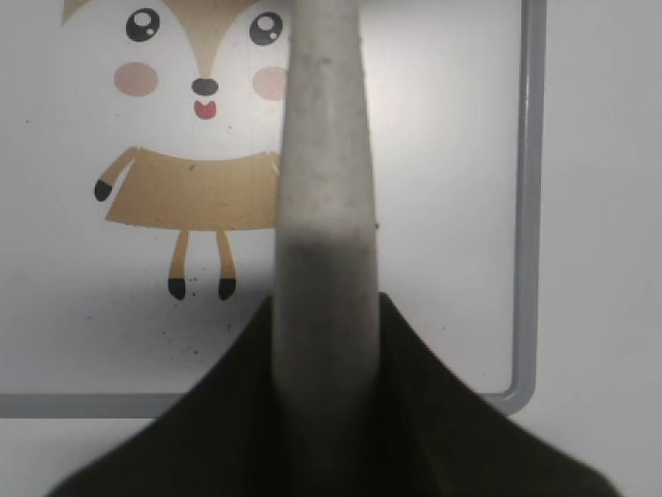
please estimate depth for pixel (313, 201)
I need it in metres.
approximately 0.083 metres
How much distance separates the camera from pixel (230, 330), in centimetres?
approximately 16.8 centimetres
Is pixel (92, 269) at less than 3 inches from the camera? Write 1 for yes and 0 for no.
0
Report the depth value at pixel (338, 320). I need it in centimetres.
approximately 8.3 centimetres
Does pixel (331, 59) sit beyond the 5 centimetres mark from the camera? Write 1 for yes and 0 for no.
1
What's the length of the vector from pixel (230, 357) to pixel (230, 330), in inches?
approximately 3.2 inches
